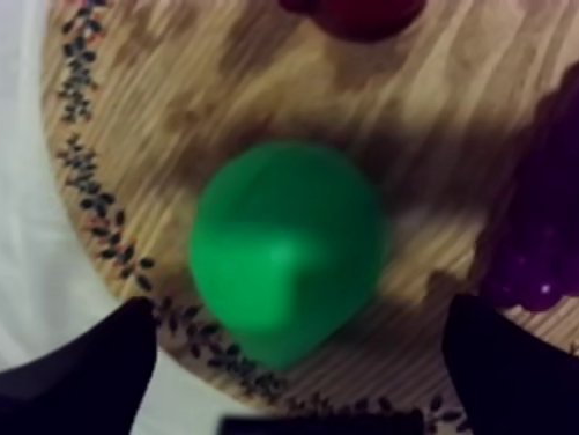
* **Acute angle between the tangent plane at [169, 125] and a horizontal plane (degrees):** 7
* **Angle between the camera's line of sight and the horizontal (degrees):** 70
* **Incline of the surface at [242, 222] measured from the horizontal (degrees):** 19
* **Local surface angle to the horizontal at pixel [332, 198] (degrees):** 45
